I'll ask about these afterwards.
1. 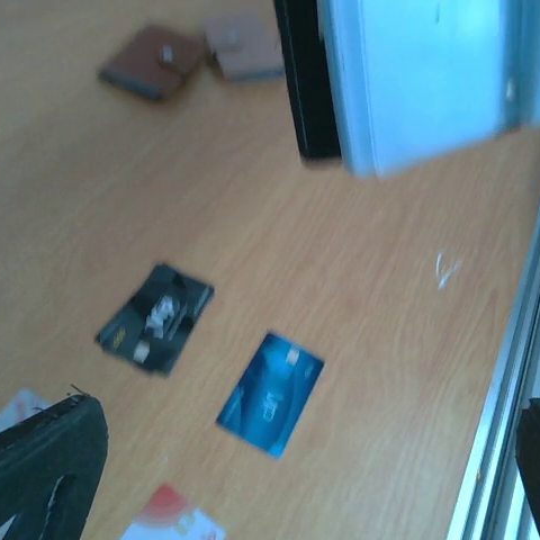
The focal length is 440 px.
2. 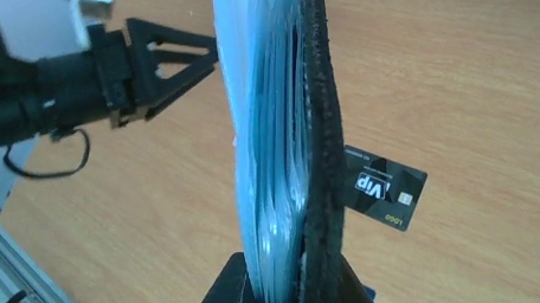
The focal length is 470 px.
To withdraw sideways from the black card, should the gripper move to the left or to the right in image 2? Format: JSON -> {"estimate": "left"}
